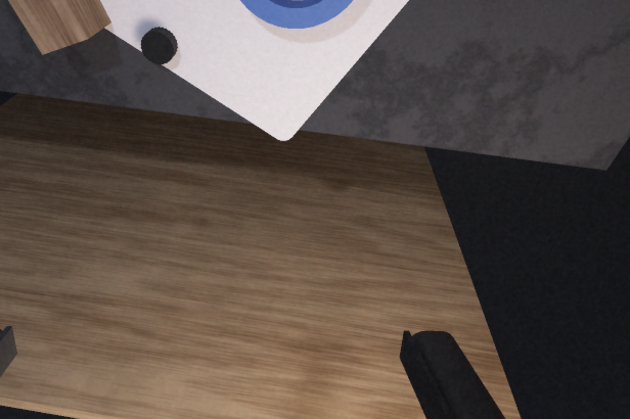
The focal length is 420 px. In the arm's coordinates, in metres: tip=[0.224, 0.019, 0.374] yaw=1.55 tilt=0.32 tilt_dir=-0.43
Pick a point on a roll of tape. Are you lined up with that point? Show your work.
Roll of tape: pixel (291, 8)
Going straight down, the gripper lands at: (288, 25)
Gap right in the image ≈ 0.003 m
Gap up in the image ≈ 0.019 m
Image right, in the arm's axes = (cos(yaw), sin(yaw)) = (cos(1.55), sin(1.55)) = (0.021, 1.000)
Image up, in the arm's axes = (-sin(yaw), cos(yaw)) = (-1.000, 0.021)
Move = gap right × image right + gap up × image up = 0.003 × (0.021, 1.000) + 0.019 × (-1.000, 0.021) = (-0.019, 0.003) m
New position = tip + move = (0.224, 0.019) + (-0.019, 0.003) = (0.205, 0.022) m
Distance to move = √((-0.019)² + 0.003²) = 0.019 m
Lined up (within 0.02 m)? 0.019 < 0.02, so yes
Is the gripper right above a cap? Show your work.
Cap: pixel (159, 45)
Going straight down, the gripper lands at: (288, 25)
Gap right in the image ≈ -0.110 m
Gap up in the image ≈ -0.021 m
Image right, in the arm's axes = (cos(yaw), sin(yaw)) = (cos(1.55), sin(1.55)) = (0.021, 1.000)
Image up, in the arm's axes = (-sin(yaw), cos(yaw)) = (-1.000, 0.021)
Move = gap right × image right + gap up × image up = -0.110 × (0.021, 1.000) + (-0.021) × (-1.000, 0.021) = (0.019, -0.110) m
New position = tip + move = (0.224, 0.019) + (0.019, -0.110) = (0.243, -0.091) m
Distance to move = √(0.019² + (-0.110)²) = 0.112 m
Lined up (within 0.02 m)? 0.112 ≥ 0.02, so no
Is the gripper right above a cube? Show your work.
Cube: pixel (61, 11)
Going straight down, the gripper lands at: (288, 25)
Gap right in the image ≈ -0.172 m
Gap up in the image ≈ 0.011 m
Image right, in the arm's axes = (cos(yaw), sin(yaw)) = (cos(1.55), sin(1.55)) = (0.021, 1.000)
Image up, in the arm's axes = (-sin(yaw), cos(yaw)) = (-1.000, 0.021)
Move = gap right × image right + gap up × image up = -0.172 × (0.021, 1.000) + 0.011 × (-1.000, 0.021) = (-0.015, -0.172) m
New position = tip + move = (0.224, 0.019) + (-0.015, -0.172) = (0.209, -0.153) m
Distance to move = √((-0.015)² + (-0.172)²) = 0.173 m
Lined up (within 0.02 m)? 0.173 ≥ 0.02, so no
